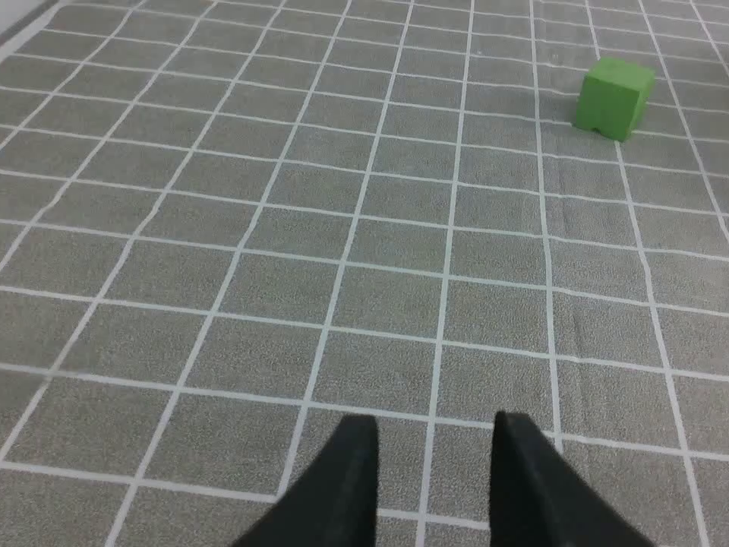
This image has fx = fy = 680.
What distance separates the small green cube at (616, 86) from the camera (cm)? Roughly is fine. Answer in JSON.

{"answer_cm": 41}

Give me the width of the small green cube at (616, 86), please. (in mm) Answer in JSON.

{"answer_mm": 38}

